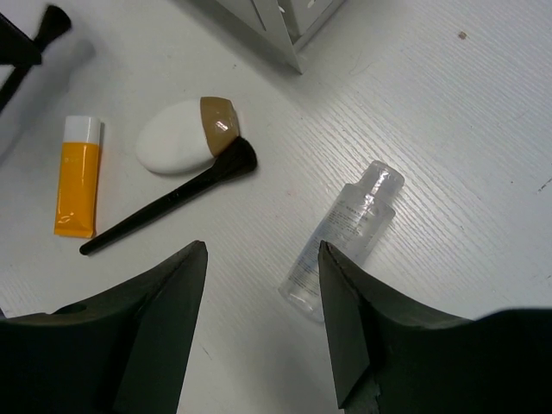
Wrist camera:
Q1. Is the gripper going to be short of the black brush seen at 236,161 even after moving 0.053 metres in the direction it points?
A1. yep

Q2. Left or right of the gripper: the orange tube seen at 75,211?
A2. left

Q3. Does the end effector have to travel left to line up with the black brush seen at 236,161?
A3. yep

